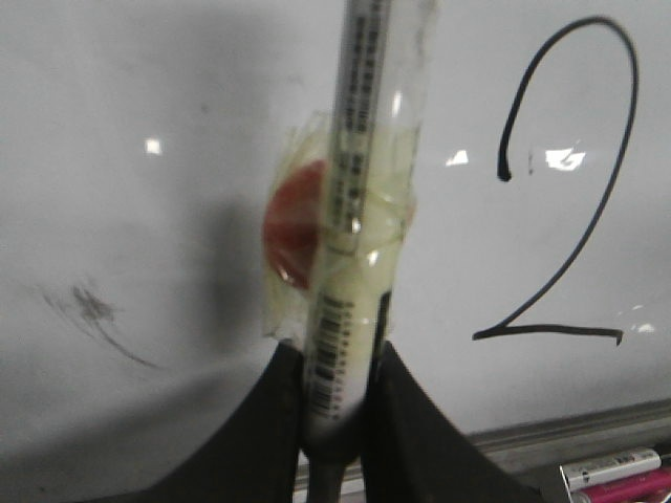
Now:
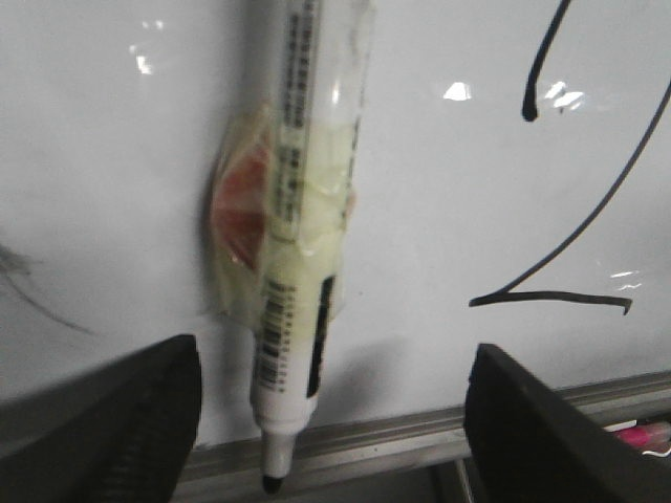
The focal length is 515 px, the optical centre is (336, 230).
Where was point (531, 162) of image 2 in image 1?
[511, 213]
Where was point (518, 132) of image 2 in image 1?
[497, 190]
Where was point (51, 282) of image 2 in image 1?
[130, 326]
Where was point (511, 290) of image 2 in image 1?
[509, 324]
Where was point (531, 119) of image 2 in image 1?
[506, 180]
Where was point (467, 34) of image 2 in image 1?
[446, 116]
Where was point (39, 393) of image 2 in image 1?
[115, 421]
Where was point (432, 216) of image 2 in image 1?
[432, 261]
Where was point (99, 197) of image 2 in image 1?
[168, 257]
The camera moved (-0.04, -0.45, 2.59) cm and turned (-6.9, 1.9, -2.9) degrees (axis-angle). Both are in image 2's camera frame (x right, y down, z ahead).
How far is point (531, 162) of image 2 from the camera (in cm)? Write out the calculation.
In image 1: (511, 213)
Lens distortion: small
Without the rotation = (511, 213) rotated by (6.9, -1.9, 2.9) degrees = (496, 159)
Shift in x = 496 - 531 = -35 px
Pixels from centre = 496 - 336 = 160 px
Depth = (focal length * move right - pixels from centre * move ahead) / shift = (515 * (-0.04) - 160 * 2.59) / (-35) = (-20.6 - 414.4) / (-35) = -435 / (-35) = 12.4 cm
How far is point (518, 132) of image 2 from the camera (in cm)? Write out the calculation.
In image 1: (497, 190)
Lens distortion: small
Without the rotation = (497, 190) rotated by (6.9, -1.9, 2.9) degrees = (484, 135)
Shift in x = 484 - 518 = -34 px
Pixels from centre = 484 - 336 = 148 px
Depth = (focal length * move right - pixels from centre * move ahead) / shift = (515 * (-0.04) - 148 * 2.59) / (-34) = (-20.6 - 383.32) / (-34) = -403.92 / (-34) = 11.9 cm
